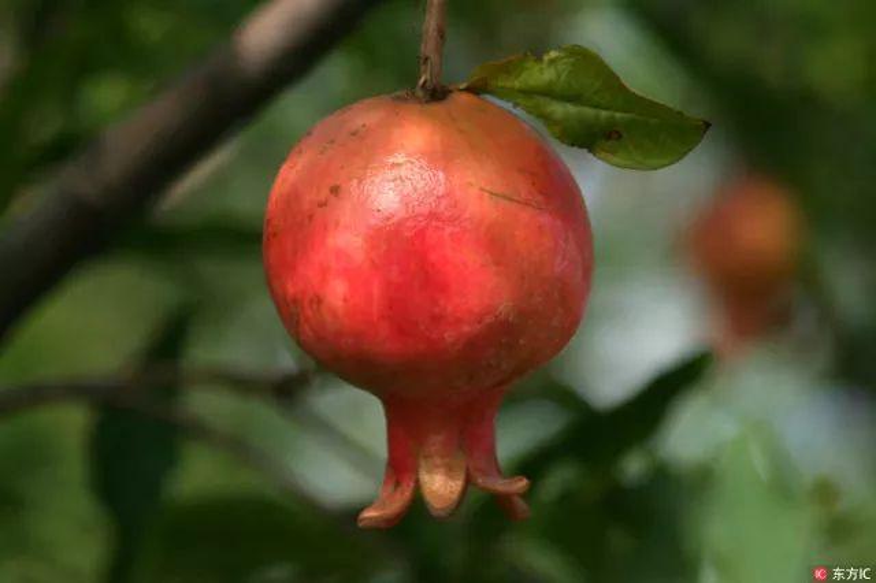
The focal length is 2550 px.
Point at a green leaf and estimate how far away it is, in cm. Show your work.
Position in the image: (591, 108)
Edge pixels: (482, 65), (693, 147)
Size in pixels = √((693 - 482)² + (147 - 65)²) = 226 px
Actual size ≈ 5.5 cm
Distance = focal length × actual size / size in pixels = 2550 × 5.5 / 226 = 62.1 cm
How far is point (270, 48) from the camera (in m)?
0.740
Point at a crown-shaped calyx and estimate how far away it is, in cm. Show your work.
Position in the image: (442, 456)
Edge pixels: (359, 515), (494, 430)
Size in pixels = √((494 - 359)² + (515 - 430)²) = 160 px
Actual size ≈ 3.9 cm
Distance = focal length × actual size / size in pixels = 2550 × 3.9 / 160 = 62.2 cm
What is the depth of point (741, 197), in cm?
152.5
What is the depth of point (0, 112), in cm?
79.5
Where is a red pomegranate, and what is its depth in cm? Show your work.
Position in the image: (429, 277)
Edge pixels: (408, 96), (453, 507)
Size in pixels = √((453 - 408)² + (507 - 96)²) = 413 px
Actual size ≈ 9.7 cm
Distance = focal length × actual size / size in pixels = 2550 × 9.7 / 413 = 59.9 cm
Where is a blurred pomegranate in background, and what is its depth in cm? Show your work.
Position in the image: (748, 257)
Edge pixels: (735, 353), (754, 175)
Size in pixels = √((754 - 735)² + (353 - 175)²) = 179 px
Actual size ≈ 10.9 cm
Distance = focal length × actual size / size in pixels = 2550 × 10.9 / 179 = 155.3 cm
